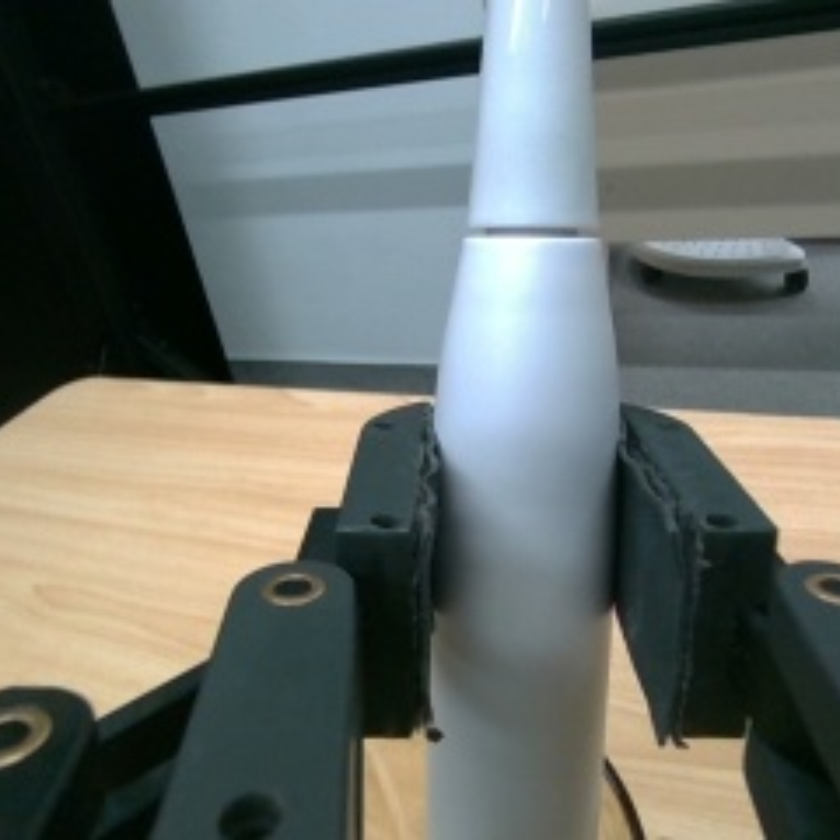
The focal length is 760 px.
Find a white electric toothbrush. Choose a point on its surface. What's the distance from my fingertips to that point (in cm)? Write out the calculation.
Where the fingertips would meet: pixel (513, 463), depth ≈ 11.2 cm
White electric toothbrush: pixel (530, 379), depth ≈ 9.0 cm
Forward = object depth - fingertip depth = 9.0 - 11.2 = -2.2 cm
Right of the fingertips ≈ 0.0 cm
Down from the fingertips ≈ -1.1 cm
Distance = √(forward² + right² + down²) = √((-2.2)² + 0.0² + (-1.1)²) = 2.5 cm
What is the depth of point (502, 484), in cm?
9.0
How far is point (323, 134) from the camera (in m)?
1.364
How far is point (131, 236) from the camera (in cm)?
135.9
